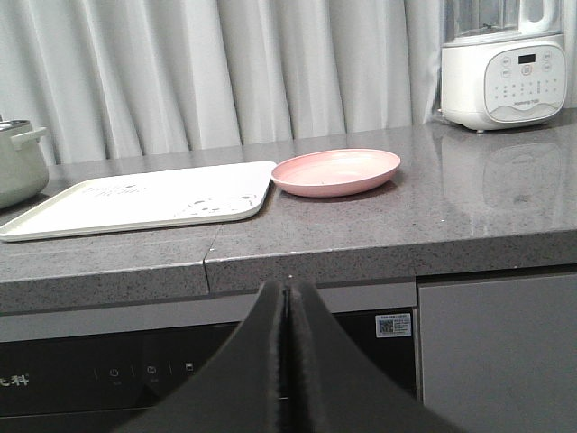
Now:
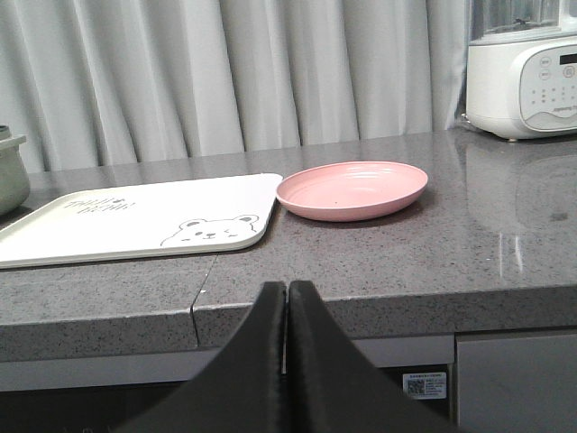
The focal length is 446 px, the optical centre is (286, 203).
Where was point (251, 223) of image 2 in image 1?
[249, 200]
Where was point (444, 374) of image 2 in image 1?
[408, 315]
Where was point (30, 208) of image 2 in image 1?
[47, 195]
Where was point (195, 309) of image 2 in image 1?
[206, 262]
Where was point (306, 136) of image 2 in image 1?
[298, 131]
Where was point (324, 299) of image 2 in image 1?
[310, 251]
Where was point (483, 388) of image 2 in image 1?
[440, 325]
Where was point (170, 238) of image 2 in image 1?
[181, 212]
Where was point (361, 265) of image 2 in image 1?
[342, 228]
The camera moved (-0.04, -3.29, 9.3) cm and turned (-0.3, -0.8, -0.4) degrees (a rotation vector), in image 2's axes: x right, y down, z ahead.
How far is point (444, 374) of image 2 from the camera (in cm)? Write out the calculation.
Match in image 1: (408, 315)
Lens distortion: small
Without the rotation = (408, 315) rotated by (0.3, 0.8, 0.4) degrees = (414, 314)
Shift in y = 314 − 374 = -60 px
Pixels from centre = 314 − 203 = 111 px
Depth = (focal length × move down − pixels from centre × move ahead) ÷ shift = (446 × (-3.29) − 111 × 9.3) ÷ (-60) = (-1467.34 − 1032.3) ÷ (-60) = -2499.64 ÷ (-60) = 41.7 cm
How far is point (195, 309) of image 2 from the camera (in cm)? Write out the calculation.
Match in image 1: (206, 262)
Lens distortion: small
Without the rotation = (206, 262) rotated by (0.3, 0.8, 0.4) degrees = (212, 259)
Shift in y = 259 − 309 = -50 px
Pixels from centre = 259 − 203 = 56 px
Depth = (focal length × move down − pixels from centre × move ahead) ÷ shift = (446 × (-3.29) − 56 × 9.3) ÷ (-50) = (-1467.34 − 520.8) ÷ (-50) = -1988.14 ÷ (-50) = 39.8 cm
